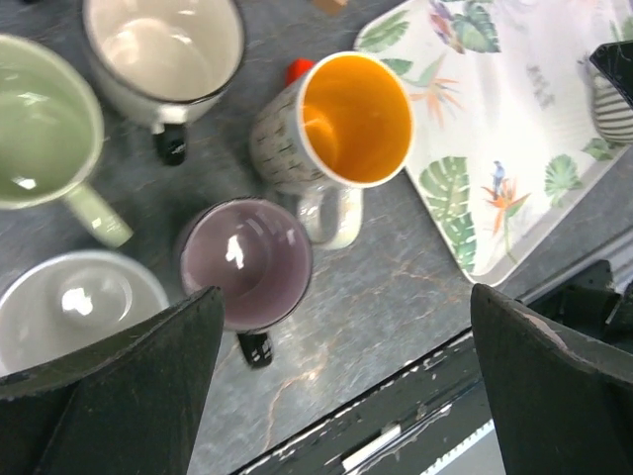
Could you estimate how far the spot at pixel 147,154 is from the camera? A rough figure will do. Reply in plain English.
The spot at pixel 147,154 sits 338 millimeters from the camera.
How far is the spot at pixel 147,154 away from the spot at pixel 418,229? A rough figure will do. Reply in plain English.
The segment joining the spot at pixel 147,154 and the spot at pixel 418,229 has a length of 264 millimeters.
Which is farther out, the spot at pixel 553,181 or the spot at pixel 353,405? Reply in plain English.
Depth comparison of the spot at pixel 553,181 and the spot at pixel 353,405: the farther is the spot at pixel 553,181.
